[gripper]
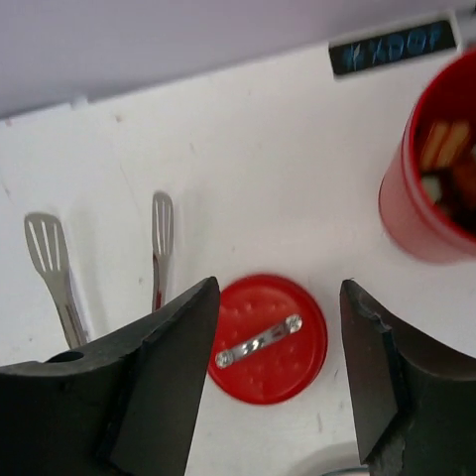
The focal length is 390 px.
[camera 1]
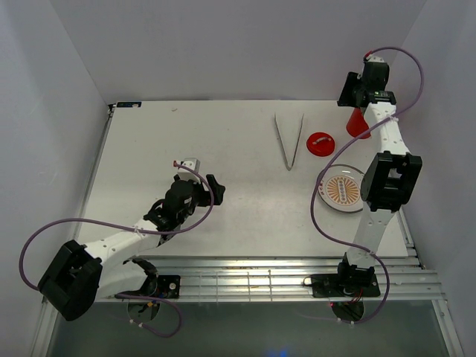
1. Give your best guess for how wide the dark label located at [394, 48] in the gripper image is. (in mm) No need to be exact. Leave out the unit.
29
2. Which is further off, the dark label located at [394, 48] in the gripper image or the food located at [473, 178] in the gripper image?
dark label
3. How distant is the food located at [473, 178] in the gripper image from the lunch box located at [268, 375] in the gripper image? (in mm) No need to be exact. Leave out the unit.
218
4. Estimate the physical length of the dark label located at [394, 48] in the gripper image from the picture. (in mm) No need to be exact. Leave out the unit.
111
